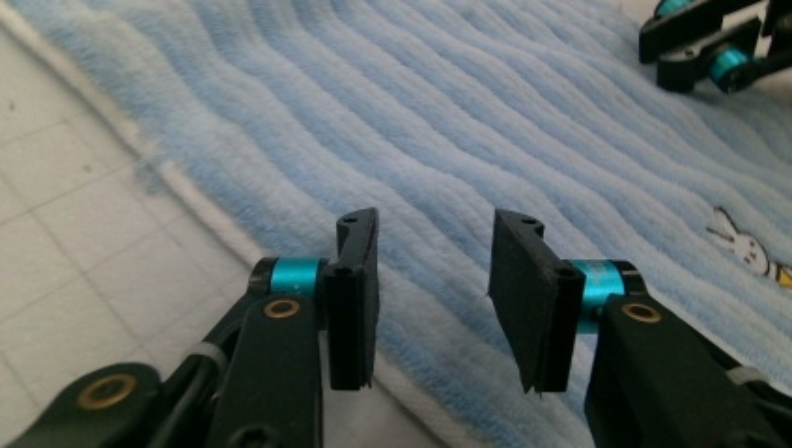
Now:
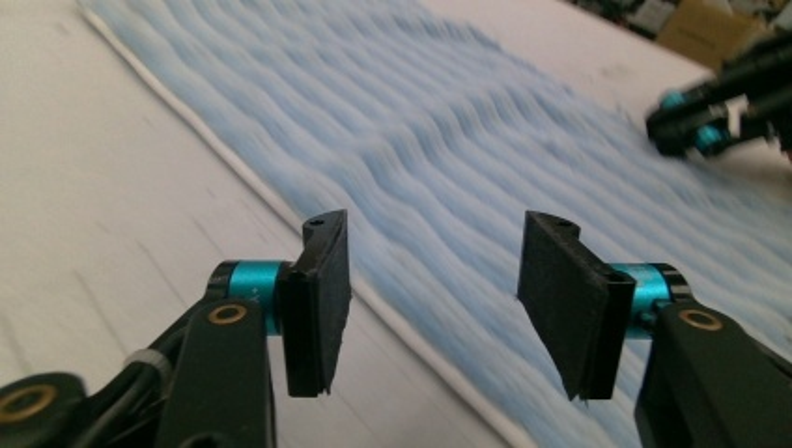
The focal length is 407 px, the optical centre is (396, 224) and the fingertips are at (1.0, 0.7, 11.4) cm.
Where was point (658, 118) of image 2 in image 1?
[653, 29]
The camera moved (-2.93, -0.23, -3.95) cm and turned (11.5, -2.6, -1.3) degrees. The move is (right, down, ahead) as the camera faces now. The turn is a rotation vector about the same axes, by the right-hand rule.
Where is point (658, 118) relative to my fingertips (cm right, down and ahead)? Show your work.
In image 1: (653, 29)
Lens distortion: small
Corrected for the turn = (653, 29) rotated by (-11.5, 2.6, 1.3) degrees = (664, 123)
Parallax in x = 664 - 658 = 6 px, too small to triangulate
Estimated depth ≈ 27.5 cm
Right of the camera ≈ 17.9 cm
Down from the camera ≈ -7.2 cm
From the fingertips = (right, down, depth) - fingertips = (17.9, -7.2, 27.5) - (1.0, 0.7, 11.4) = (16.9, -7.9, 16.1) cm
Between the fingers? no
